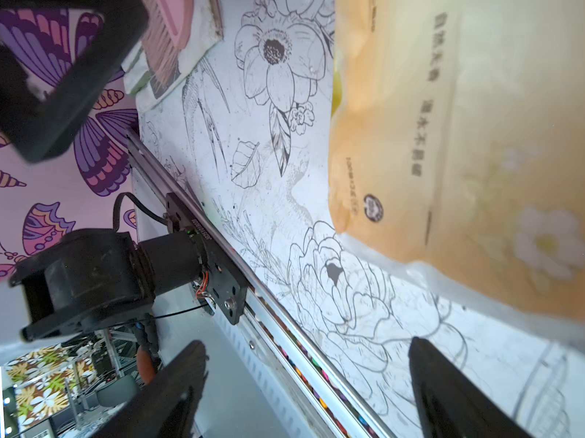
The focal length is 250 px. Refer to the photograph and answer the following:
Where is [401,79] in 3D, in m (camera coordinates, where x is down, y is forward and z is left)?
(-0.044, 0.080, -0.037)

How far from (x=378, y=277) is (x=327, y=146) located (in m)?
0.09

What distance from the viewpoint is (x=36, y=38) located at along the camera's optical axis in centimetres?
37.8

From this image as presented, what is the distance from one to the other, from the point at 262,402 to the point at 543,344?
29.9 cm

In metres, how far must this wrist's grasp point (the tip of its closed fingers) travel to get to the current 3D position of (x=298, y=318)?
0.13

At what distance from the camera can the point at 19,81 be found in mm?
91

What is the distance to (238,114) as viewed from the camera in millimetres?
224

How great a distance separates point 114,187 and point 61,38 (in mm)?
248

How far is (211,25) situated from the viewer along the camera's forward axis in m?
0.22

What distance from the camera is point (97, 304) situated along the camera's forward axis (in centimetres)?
21.8

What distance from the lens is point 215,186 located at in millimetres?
287

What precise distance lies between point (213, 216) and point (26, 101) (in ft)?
0.71

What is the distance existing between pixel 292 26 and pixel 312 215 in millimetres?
119

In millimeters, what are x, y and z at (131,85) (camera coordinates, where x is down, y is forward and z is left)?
(-181, 368, 231)

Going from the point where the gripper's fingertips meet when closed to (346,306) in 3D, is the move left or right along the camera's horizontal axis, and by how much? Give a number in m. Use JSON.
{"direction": "right", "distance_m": 0.032}

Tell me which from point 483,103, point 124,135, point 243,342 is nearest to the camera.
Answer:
point 483,103

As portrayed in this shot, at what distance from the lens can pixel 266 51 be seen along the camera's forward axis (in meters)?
0.18

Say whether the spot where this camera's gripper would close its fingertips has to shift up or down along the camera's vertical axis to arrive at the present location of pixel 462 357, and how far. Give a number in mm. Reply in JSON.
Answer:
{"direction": "down", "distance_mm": 19}

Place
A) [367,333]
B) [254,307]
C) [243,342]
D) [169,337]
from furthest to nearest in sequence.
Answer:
[169,337], [243,342], [254,307], [367,333]

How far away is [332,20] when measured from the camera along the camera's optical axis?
0.454 feet

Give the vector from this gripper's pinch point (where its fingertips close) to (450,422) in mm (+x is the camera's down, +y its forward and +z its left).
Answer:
(10, -21, -43)

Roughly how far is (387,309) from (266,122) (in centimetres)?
15.6

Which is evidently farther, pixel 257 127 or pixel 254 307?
pixel 254 307

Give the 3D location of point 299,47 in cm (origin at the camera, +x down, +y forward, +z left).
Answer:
(-10.5, 16.0, -0.5)

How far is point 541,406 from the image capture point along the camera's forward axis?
0.10 metres

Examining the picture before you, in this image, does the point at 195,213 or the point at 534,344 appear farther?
the point at 195,213

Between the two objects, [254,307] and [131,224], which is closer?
[254,307]
